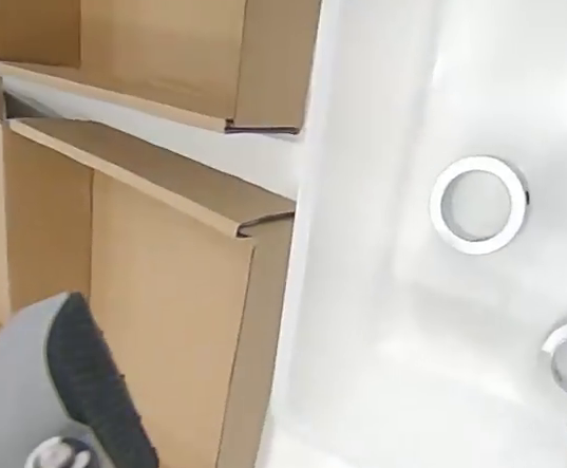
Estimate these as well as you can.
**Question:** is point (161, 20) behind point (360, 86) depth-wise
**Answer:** Yes

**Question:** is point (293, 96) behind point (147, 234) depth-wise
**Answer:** No

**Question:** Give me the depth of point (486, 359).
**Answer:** 0.271m

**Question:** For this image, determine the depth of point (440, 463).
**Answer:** 0.297m

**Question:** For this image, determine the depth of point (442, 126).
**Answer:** 0.269m

